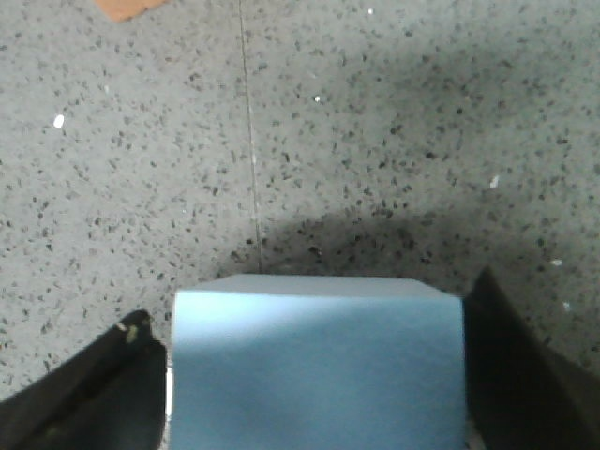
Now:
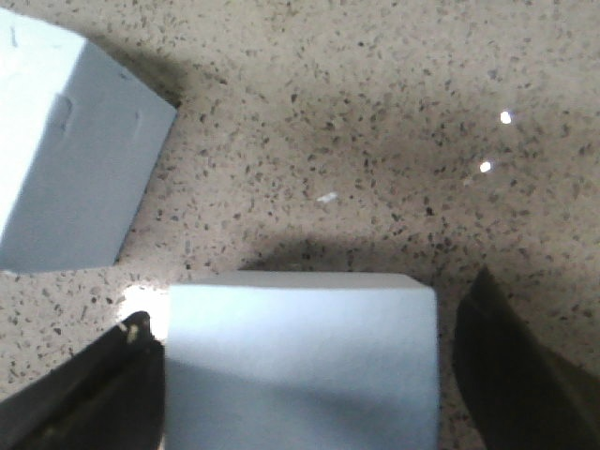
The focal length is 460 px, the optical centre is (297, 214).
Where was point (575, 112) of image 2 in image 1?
[27, 296]
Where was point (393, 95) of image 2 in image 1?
out of view
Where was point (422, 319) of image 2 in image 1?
moved
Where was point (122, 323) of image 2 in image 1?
on the gripper
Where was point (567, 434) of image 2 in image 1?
on the gripper
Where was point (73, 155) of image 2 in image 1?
out of view
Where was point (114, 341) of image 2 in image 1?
on the gripper
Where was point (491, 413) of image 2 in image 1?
on the gripper
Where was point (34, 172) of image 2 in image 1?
out of view
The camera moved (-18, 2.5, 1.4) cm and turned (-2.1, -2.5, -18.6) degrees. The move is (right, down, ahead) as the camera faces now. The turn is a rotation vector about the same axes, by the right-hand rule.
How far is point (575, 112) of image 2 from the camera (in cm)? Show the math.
Same point in image 1: (27, 296)
Lens distortion: small
With the camera's turn undone = (27, 296) rotated by (2.1, 2.5, 18.6) degrees = (45, 193)
Disparity in x = 45 − 575 = -530 px
Pixels from centre = 45 − 297 = -252 px
Depth = (focal length × move right − pixels from centre × move ahead) ÷ disparity = (460 × (-18) − (-252) × 1.4) ÷ (-530) = (-8280 − (-352.8)) ÷ (-530) = -7927.2 ÷ (-530) = 15.0 cm
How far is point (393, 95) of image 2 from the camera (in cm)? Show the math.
Same point in image 1: out of view, so can't triangulate
Depth by eye ≈ 15.9 cm
